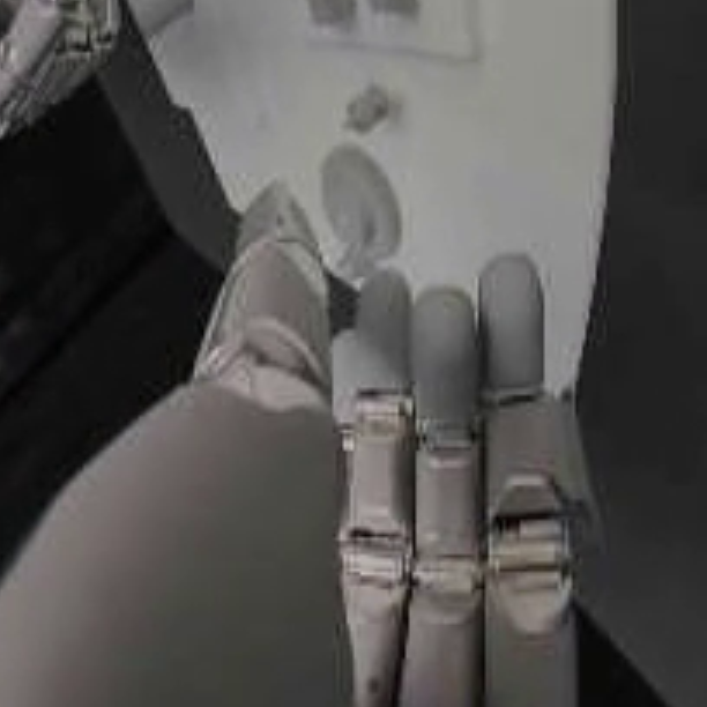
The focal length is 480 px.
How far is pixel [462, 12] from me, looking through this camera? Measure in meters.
About 0.171 m from the camera.
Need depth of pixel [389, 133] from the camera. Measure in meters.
0.244 m.
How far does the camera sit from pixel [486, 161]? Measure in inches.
Pixel [486, 161] sits about 8.1 in away.
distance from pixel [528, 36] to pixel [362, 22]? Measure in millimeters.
It comes to 83 mm.
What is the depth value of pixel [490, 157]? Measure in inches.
Around 8.0 in.
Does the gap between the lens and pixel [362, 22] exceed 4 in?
Yes.
